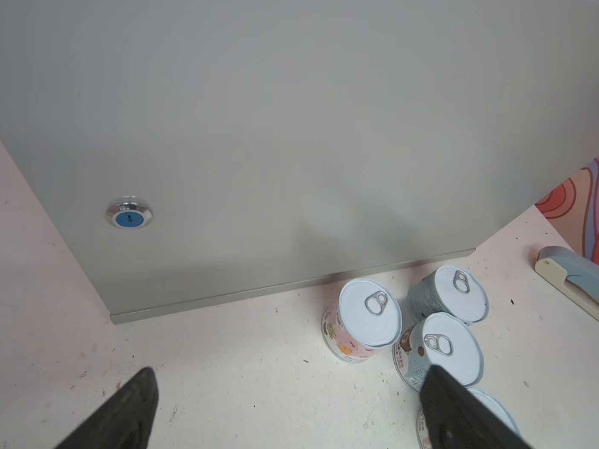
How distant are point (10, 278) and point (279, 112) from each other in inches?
13.65

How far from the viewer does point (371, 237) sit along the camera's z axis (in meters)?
0.330

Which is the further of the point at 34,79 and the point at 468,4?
the point at 468,4

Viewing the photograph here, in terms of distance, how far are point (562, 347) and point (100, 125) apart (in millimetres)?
624

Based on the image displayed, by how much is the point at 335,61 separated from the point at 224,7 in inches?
2.32

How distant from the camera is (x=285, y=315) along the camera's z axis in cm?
35.8

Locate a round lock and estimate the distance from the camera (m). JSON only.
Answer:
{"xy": [129, 215], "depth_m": 0.181}

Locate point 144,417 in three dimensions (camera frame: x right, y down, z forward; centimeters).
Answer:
(-4.8, 5.6, 8.8)

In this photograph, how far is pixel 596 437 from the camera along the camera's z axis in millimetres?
385

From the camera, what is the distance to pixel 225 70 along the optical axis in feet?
0.432

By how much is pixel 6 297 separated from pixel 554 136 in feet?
1.832

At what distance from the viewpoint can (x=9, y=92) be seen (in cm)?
11.2

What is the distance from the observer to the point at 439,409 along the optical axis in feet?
0.267

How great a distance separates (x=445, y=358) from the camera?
319 mm

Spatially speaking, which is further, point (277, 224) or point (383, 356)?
point (383, 356)

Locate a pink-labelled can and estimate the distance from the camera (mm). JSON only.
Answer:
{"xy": [362, 320], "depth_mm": 317}

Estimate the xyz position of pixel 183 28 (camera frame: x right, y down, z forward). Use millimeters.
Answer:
(-47, -74, 113)

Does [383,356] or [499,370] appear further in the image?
[499,370]

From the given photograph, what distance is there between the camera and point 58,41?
104mm
